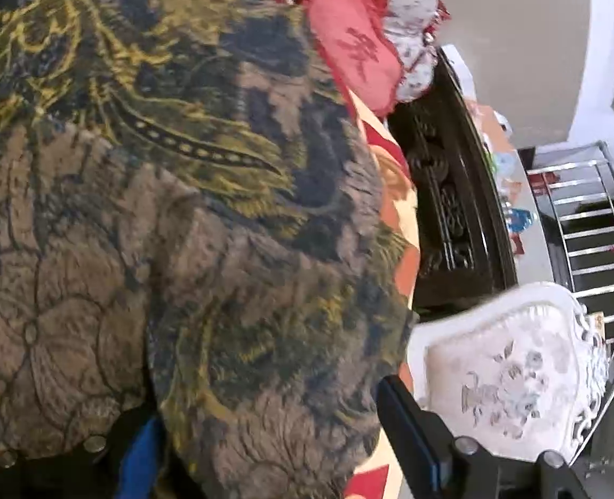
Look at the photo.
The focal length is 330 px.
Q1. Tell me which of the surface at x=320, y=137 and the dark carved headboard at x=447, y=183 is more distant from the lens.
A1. the dark carved headboard at x=447, y=183

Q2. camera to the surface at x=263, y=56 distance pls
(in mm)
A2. The surface at x=263, y=56 sits about 115 millimeters away.

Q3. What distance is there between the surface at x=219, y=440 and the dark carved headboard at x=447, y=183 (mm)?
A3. Roughly 1102 millimeters.

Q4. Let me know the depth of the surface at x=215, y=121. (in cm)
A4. The surface at x=215, y=121 sits about 9.3 centimeters away.

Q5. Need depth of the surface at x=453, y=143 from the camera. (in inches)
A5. Roughly 40.7 inches from the viewpoint.

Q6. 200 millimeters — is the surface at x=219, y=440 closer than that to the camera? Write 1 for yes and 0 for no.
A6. 1

